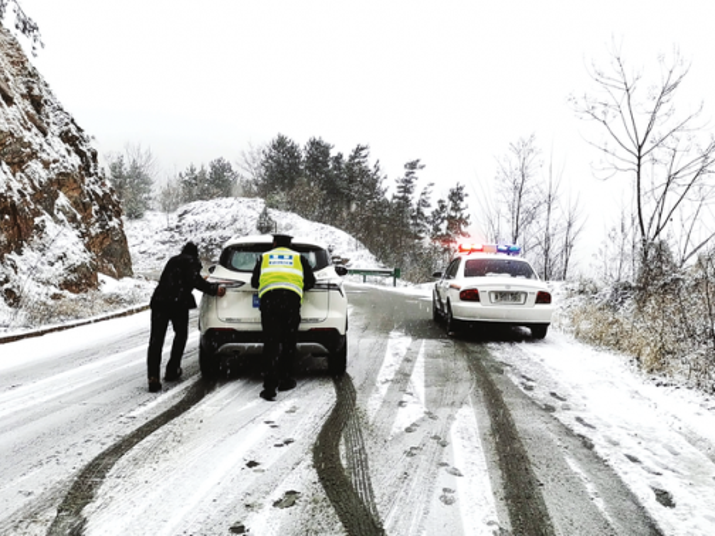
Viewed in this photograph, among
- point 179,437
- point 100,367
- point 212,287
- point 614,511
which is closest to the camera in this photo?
point 614,511

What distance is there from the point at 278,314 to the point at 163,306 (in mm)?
1325

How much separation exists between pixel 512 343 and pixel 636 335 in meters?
2.03

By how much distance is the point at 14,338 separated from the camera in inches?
299

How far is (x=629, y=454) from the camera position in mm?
3594

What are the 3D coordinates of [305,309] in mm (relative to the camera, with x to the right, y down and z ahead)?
(-578, 471, 5494)

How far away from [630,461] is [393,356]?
395cm

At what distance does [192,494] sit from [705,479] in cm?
338

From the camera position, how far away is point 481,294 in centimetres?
830

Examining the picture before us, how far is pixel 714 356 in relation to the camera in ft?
20.7

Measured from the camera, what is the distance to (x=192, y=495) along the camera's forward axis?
290 cm

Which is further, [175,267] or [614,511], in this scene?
[175,267]

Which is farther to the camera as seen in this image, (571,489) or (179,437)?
(179,437)

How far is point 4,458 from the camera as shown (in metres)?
3.50

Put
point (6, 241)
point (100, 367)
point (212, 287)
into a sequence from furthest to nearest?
point (6, 241), point (100, 367), point (212, 287)

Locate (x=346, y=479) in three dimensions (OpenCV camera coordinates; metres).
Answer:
(-0.07, 1.36, 3.11)

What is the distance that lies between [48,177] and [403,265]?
1362 inches

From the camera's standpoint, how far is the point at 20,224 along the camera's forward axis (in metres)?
12.1

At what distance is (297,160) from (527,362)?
175 ft

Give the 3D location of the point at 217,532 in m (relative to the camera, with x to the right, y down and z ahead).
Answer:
(-0.71, 1.35, 2.51)

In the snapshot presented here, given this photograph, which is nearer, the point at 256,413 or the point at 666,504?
the point at 666,504

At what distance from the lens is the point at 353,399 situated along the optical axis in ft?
16.2

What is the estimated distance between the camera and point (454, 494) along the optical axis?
2933 mm
